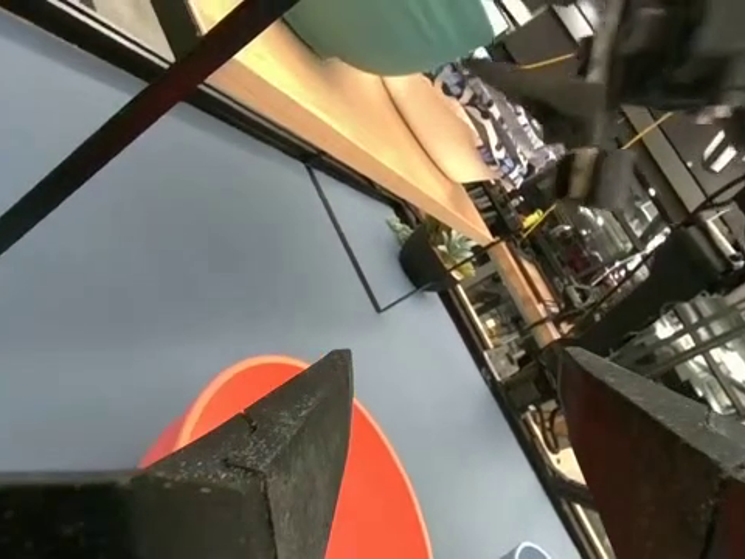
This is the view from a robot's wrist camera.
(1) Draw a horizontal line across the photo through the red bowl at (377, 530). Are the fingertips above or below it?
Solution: above
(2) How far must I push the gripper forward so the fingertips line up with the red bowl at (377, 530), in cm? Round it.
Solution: 10cm
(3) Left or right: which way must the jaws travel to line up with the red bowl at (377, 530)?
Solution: left
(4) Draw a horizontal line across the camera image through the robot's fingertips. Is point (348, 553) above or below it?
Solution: below
